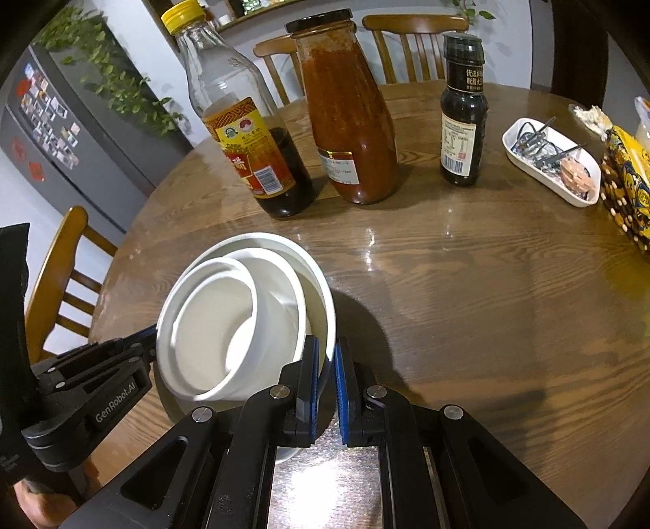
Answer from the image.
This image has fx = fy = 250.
- How far does the point at (366, 165) lie from the point of view of this shot (cm)? Roughly is fine. Say it as you would aloud.
- Twenty centimetres.
- How do the point at (312, 89) and the point at (184, 115) compare, which is closer to the camera?
- The point at (312, 89).
- I'm wondering how far the point at (448, 122) is from the point at (312, 89). Answer in cm. Roughly is fine. Say it as you would aloud.
- Twelve centimetres.
- What is the true 3D distance from the point at (447, 390) to the point at (278, 87) (cm)? Roughly is fine. Say it as you would aloud.
- One hundred twenty-one centimetres.
